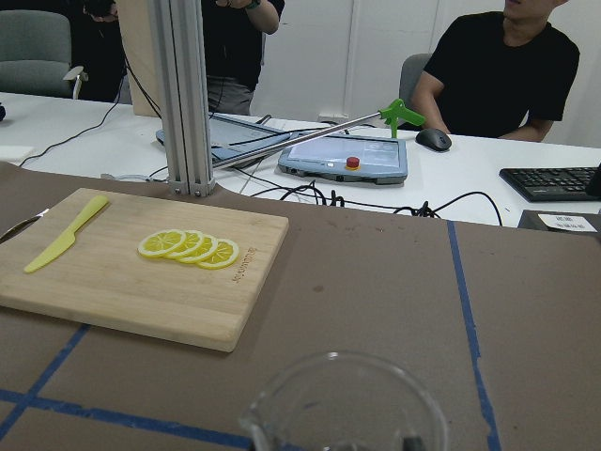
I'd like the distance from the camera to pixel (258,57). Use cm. It's about 164.9 centimeters away.
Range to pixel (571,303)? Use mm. About 507 millimeters.
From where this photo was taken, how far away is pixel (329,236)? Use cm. About 60.7 centimeters from the camera.
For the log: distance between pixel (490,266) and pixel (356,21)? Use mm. That's roughly 2046 millimeters.
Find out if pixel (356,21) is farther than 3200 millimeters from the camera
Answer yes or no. no
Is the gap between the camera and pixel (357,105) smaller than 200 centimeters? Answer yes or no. no
